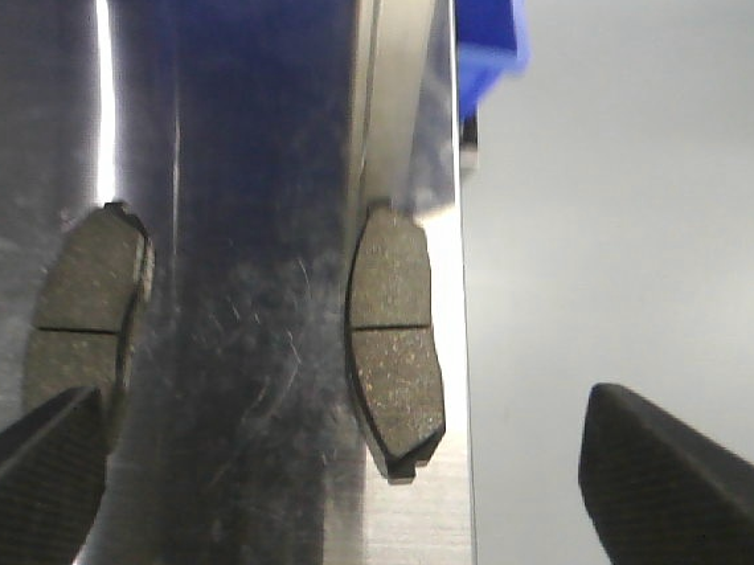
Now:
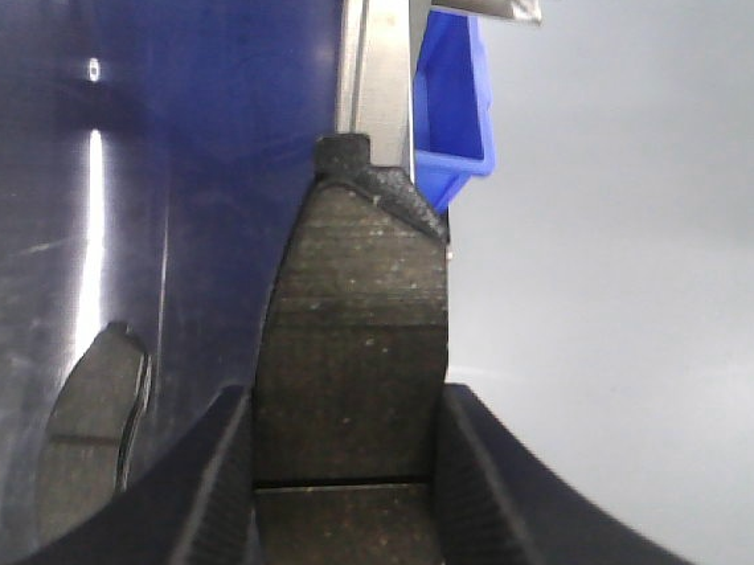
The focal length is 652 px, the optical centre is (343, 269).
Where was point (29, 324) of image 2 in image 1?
[12, 203]
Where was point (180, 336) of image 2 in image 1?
[185, 218]
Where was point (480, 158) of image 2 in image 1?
[513, 48]
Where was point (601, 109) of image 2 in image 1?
[644, 6]
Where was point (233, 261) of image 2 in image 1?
[245, 133]
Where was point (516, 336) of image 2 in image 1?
[544, 252]
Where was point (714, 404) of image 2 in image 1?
[750, 321]
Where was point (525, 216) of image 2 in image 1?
[558, 124]
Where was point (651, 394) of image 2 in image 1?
[684, 311]
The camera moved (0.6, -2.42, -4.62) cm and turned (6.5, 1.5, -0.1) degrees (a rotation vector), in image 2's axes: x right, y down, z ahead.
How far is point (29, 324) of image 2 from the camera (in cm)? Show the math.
Match in image 1: (12, 203)
Lens distortion: small
Corrected for the turn = (12, 203) rotated by (-6.5, -1.5, 0.1) degrees = (-8, 276)
Parallax in y = 276 - 324 = -48 px
Pixels from centre = 276 - 269 = 7 px
Depth = (focal length * move down - pixels from centre * move ahead) / parallax = (652 * (-2.42) - 7 * (-4.62)) / (-48) = (-1577.84 - (-32.34)) / (-48) = -1545.5 / (-48) = 32.2 cm
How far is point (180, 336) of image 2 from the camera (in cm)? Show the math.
Match in image 1: (185, 218)
Lens distortion: small
Corrected for the turn = (185, 218) rotated by (-6.5, -1.5, 0.1) degrees = (167, 292)
Parallax in y = 292 - 336 = -44 px
Pixels from centre = 292 - 269 = 23 px
Depth = (focal length * move down - pixels from centre * move ahead) / parallax = (652 * (-2.42) - 23 * (-4.62)) / (-44) = (-1577.84 - (-106.26)) / (-44) = -1471.58 / (-44) = 33.4 cm
